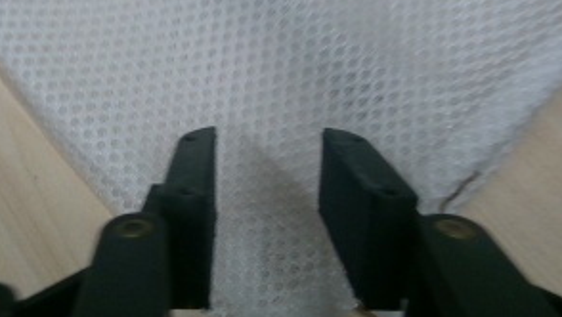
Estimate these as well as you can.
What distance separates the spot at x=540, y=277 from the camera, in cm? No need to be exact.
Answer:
About 13cm
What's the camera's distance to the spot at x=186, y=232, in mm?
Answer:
About 73mm
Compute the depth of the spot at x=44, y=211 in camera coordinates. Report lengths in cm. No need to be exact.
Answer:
About 12cm
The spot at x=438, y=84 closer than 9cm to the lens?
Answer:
No
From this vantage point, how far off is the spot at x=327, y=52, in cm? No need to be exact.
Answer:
About 13cm
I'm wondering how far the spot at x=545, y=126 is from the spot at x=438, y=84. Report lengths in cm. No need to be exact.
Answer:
About 3cm
